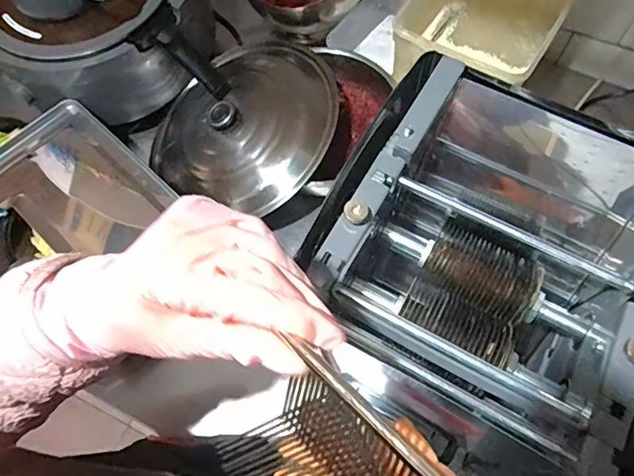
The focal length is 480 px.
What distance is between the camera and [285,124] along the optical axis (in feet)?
2.20

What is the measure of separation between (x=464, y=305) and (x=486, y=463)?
262 mm

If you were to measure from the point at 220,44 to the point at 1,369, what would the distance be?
736 millimetres

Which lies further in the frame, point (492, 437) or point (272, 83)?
point (272, 83)

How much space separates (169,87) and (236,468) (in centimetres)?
59.1

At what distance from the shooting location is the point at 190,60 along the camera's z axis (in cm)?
66.8

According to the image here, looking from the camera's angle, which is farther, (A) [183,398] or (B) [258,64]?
(A) [183,398]

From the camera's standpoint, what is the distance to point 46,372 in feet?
0.91

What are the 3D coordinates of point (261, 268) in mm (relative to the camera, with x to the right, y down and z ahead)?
(-27, 15, 234)

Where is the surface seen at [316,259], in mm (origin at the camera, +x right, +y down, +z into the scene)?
(-1, 16, 378)

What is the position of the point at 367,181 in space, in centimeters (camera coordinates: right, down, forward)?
(4.2, -4.7, 40.6)

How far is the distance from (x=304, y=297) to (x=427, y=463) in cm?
10.5

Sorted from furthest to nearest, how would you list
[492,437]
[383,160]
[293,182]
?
[293,182] → [492,437] → [383,160]

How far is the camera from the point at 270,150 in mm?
656

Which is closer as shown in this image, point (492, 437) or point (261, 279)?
point (261, 279)

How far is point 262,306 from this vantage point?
0.23m

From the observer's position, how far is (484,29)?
2.525 ft

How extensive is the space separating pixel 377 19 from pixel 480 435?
0.69 meters

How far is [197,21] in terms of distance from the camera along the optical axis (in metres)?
0.72

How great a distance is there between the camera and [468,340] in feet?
1.29

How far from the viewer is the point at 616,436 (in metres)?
0.32

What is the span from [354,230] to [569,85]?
663 mm

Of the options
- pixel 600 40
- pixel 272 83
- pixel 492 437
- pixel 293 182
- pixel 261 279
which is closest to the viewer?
pixel 261 279
